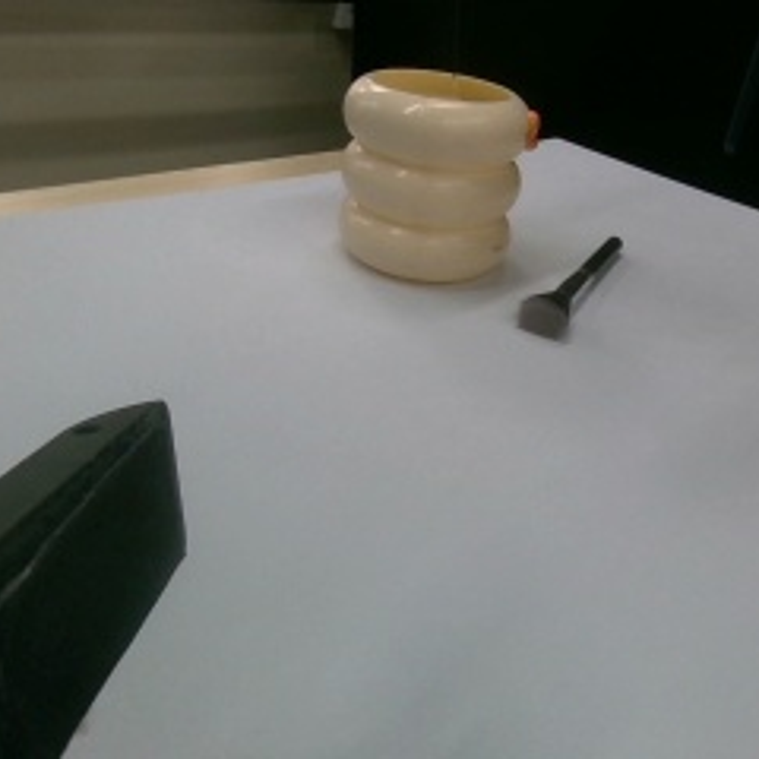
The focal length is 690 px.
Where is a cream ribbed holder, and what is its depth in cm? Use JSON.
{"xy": [441, 128], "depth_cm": 33.6}
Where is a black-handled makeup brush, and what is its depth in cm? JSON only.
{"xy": [548, 308], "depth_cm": 35.0}
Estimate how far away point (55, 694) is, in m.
0.064
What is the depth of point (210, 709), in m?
0.170
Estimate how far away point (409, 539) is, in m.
0.227
